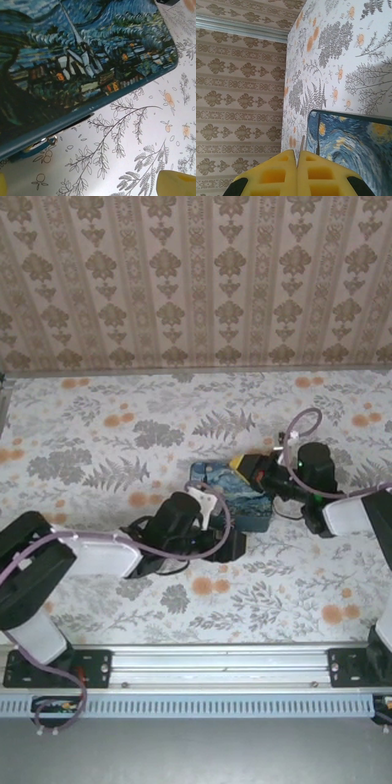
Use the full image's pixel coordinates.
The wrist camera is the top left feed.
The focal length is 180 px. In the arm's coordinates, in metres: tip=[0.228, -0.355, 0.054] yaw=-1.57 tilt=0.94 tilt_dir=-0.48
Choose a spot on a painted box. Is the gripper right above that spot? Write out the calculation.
Painted box: at (67, 52)
Spot straight below the gripper: (51, 179)
Gap right in the picture: about -0.030 m, after correcting for the viewing angle (in raw pixels, the point is right of the landing spot)
Gap up in the picture: about 0.040 m
Picture right, in the arm's axes = (cos(yaw), sin(yaw)) = (cos(-1.57), sin(-1.57)) = (0.001, -1.000)
Picture up, in the arm's axes = (-sin(yaw), cos(yaw)) = (1.000, 0.001)
Move = gap right * picture right + gap up * picture up = -0.030 * (0.001, -1.000) + 0.040 * (1.000, 0.001) = (0.040, 0.030) m
Target = tip + move = (0.228, -0.355) + (0.040, 0.030) = (0.268, -0.325) m
Distance to move = sqrt(0.040^2 + 0.030^2) = 0.050 m
Lined up (within 0.02 m)? 0.050 >= 0.02, so no
